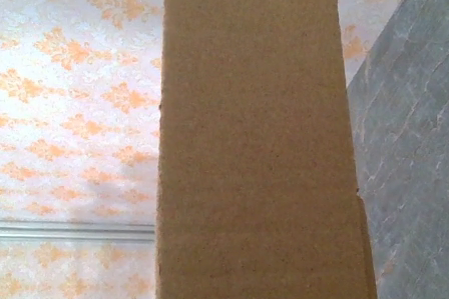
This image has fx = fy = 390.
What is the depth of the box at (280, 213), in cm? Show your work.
Real size: about 4.1 cm
Opposite edges: (158, 215), (362, 213)
Size in the image = sqrt((362 - 158)^2 + (215 - 213)^2) = 204 px
Depth = focal length * real size / size in the image = 390 * 4.1 / 204 = 7.8 cm
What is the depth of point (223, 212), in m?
0.077
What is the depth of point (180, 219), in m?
0.075
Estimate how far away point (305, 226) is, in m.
0.078
